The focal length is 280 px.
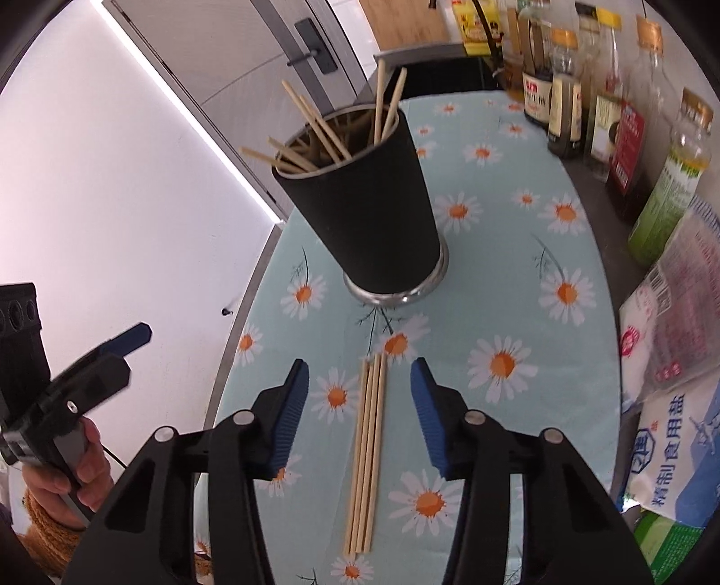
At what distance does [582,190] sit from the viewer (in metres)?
0.246

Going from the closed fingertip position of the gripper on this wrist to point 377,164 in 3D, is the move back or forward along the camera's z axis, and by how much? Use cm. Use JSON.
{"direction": "forward", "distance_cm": 2.7}

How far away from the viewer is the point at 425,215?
218 mm

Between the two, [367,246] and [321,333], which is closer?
[367,246]

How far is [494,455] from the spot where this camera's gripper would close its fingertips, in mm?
79

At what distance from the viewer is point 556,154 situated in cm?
28.1

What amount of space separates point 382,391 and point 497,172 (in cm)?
30.9

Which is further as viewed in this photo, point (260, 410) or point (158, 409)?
point (158, 409)

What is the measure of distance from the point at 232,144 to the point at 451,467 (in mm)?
1664

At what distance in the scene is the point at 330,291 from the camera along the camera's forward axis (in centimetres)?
31.7

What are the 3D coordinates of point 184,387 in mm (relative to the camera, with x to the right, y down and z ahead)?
(-935, 478, 1222)

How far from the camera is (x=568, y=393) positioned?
6.77 inches

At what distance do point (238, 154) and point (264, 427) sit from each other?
1650 millimetres

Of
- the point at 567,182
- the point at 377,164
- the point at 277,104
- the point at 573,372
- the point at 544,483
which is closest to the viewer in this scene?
the point at 544,483

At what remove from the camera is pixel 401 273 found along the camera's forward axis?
24.6 centimetres

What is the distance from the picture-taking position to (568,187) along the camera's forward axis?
0.255 metres

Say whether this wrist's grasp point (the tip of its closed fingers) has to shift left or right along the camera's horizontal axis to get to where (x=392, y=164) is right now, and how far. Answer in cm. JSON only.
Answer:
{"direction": "right", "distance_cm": 2.1}

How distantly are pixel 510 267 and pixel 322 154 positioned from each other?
0.681 feet

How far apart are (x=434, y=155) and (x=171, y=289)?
1.336 meters

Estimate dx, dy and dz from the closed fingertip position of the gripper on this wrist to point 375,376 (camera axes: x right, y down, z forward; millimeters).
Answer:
(15, 35, 117)

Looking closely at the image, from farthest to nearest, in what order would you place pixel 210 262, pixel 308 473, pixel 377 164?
1. pixel 210 262
2. pixel 308 473
3. pixel 377 164

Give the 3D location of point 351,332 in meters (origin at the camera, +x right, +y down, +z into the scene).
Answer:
(-0.007, 0.035, 0.280)

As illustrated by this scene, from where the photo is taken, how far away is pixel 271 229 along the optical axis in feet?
5.942

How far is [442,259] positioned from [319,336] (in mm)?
153

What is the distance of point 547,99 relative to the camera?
0.265 meters

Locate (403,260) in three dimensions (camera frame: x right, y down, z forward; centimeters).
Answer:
(3.9, -3.3, 23.3)
